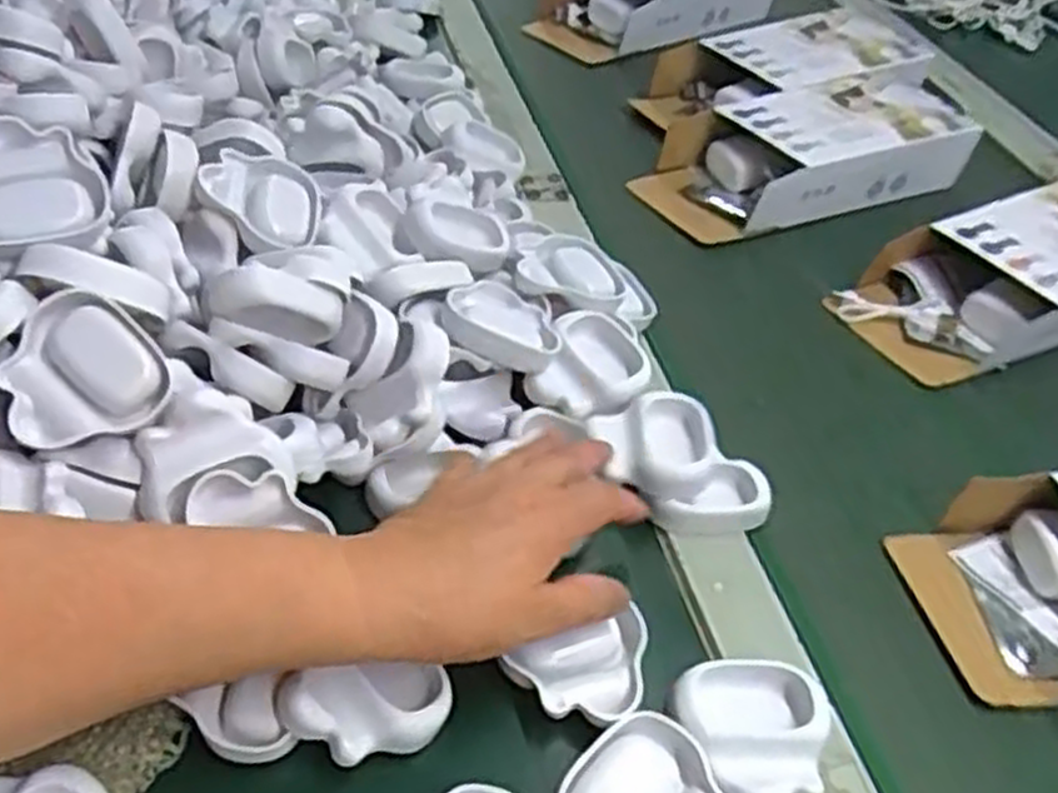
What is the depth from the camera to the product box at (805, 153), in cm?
69.5
